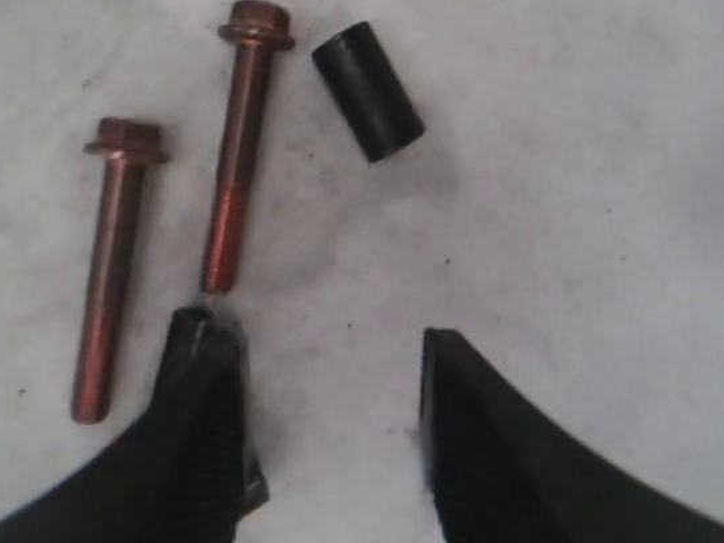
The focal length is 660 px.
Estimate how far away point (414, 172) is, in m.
0.181
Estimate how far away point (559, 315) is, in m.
0.192
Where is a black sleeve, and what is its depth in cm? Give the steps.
Pixel: (367, 90)
Opposite edges: (339, 108), (396, 77)
Apparent size = sqrt((396 - 339)^2 + (108 - 77)^2) = 65 px
Real size: about 1.7 cm
Depth = focal length * real size / apparent size = 660 * 1.7 / 65 = 17.3 cm
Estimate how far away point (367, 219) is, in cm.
17.9
